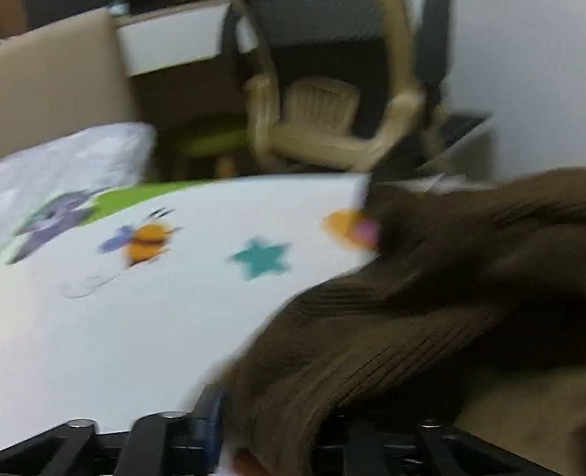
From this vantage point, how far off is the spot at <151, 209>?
roughly 38.6 centimeters
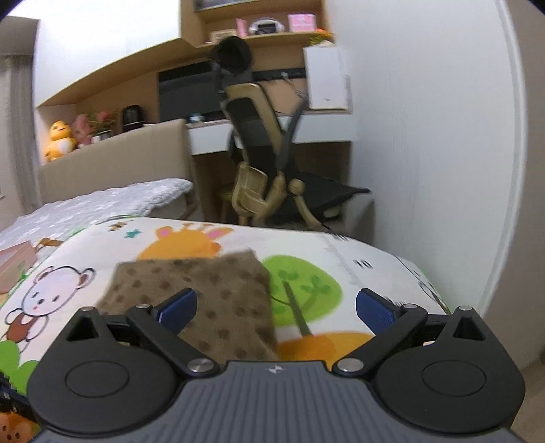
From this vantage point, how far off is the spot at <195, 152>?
roughly 133.5 centimeters
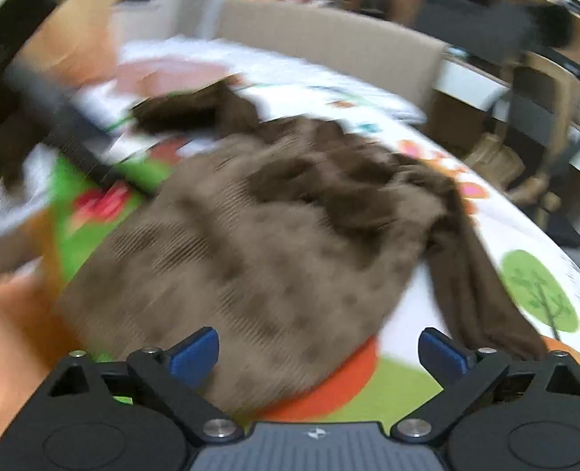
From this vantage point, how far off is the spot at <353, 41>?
roughly 134.0 centimeters
